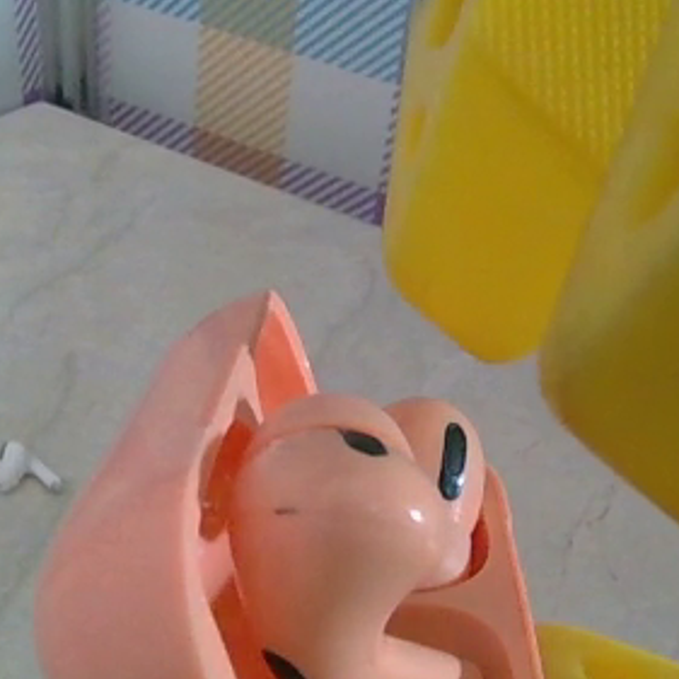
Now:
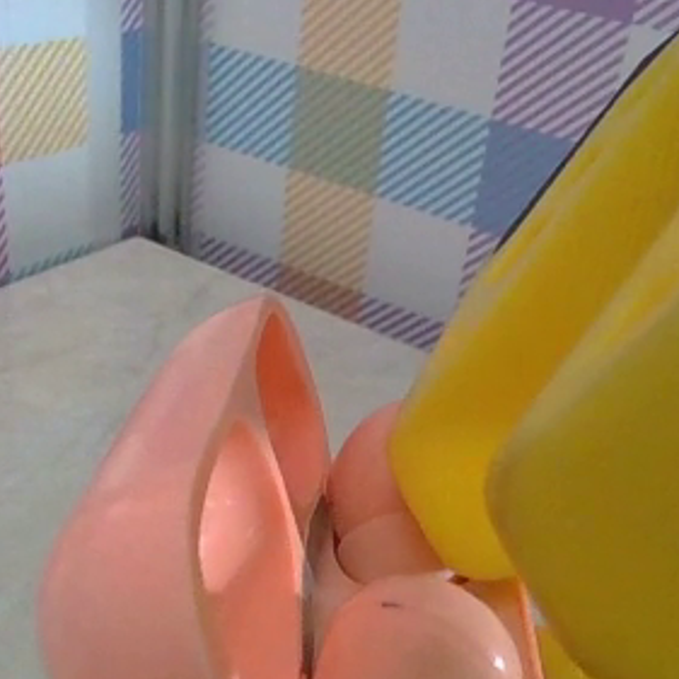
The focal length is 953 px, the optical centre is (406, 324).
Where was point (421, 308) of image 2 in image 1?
[346, 172]
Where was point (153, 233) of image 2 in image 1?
[57, 97]
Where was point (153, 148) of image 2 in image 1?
[51, 4]
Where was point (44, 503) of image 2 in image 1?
out of view
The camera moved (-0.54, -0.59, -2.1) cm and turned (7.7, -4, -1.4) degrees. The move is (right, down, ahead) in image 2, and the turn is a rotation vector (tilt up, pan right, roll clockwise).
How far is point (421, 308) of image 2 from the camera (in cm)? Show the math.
In image 1: (346, 172)
Lens distortion: small
Corrected for the turn = (346, 172) rotated by (-7.7, 4, 1.4) degrees = (415, 301)
Disparity in y = 301 - 308 = -7 px, too small to triangulate
Depth by eye ~ 79.9 cm
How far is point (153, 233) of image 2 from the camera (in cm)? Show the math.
In image 1: (57, 97)
Lens distortion: small
Corrected for the turn = (57, 97) rotated by (-7.7, 4, 1.4) degrees = (141, 225)
Disparity in x = 141 - 153 = -12 px
Pixels from centre = 141 - 406 = -265 px
Depth = (focal length * move right - pixels from centre * move ahead) / disparity = (953 * (-0.54) - (-265) * (-2.1)) / (-12) = (-514.62 - 556.5) / (-12) = -1071.12 / (-12) = 89.3 cm
